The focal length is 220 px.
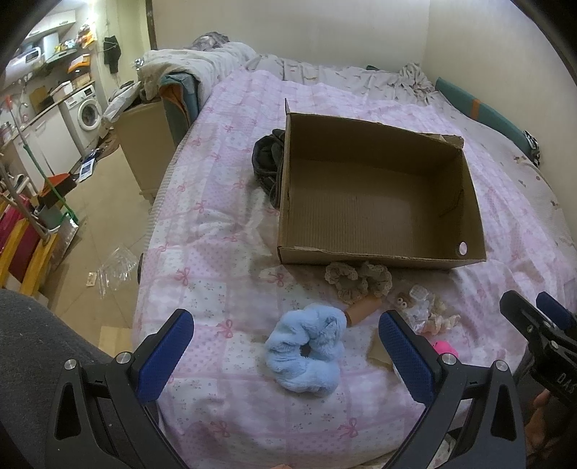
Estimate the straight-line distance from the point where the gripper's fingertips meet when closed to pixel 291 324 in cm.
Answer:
7.3

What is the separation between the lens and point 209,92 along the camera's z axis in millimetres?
485

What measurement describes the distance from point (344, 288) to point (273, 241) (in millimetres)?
118

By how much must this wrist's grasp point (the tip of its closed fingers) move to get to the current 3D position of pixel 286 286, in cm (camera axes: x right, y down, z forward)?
(0.1, 1.5, 13.6)

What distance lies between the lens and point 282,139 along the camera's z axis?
35.0cm

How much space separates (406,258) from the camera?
20.9 centimetres

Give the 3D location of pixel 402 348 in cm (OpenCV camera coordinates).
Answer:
(5.0, 4.4, 7.9)

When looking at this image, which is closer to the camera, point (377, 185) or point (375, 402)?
point (375, 402)

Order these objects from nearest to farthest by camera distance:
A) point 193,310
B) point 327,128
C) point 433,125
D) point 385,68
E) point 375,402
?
point 375,402 < point 193,310 < point 327,128 < point 433,125 < point 385,68

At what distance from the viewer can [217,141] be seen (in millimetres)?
425

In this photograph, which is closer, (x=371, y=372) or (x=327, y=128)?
(x=371, y=372)

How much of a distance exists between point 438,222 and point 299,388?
1.108 feet

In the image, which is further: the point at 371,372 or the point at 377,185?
the point at 377,185

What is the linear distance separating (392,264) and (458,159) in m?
0.216

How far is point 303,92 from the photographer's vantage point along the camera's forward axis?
73.1 cm

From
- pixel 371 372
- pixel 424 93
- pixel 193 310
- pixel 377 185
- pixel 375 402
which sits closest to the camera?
pixel 375 402

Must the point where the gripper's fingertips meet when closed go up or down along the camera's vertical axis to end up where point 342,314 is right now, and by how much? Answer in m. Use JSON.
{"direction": "down", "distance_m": 0.035}

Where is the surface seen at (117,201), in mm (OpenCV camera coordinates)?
(-1067, -277, 1093)

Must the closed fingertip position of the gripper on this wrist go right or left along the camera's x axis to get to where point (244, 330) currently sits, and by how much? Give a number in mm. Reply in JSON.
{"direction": "left", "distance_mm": 47}

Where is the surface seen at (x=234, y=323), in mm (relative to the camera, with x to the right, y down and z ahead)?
(-60, 91, 243)

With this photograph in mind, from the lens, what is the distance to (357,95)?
30.53 inches

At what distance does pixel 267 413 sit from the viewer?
168 millimetres

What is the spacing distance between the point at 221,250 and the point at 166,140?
2.213 ft

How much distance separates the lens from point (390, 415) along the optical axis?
6.43 inches

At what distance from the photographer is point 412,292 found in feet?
0.792

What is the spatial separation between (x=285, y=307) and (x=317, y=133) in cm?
23.5

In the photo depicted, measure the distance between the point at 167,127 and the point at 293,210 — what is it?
0.653m
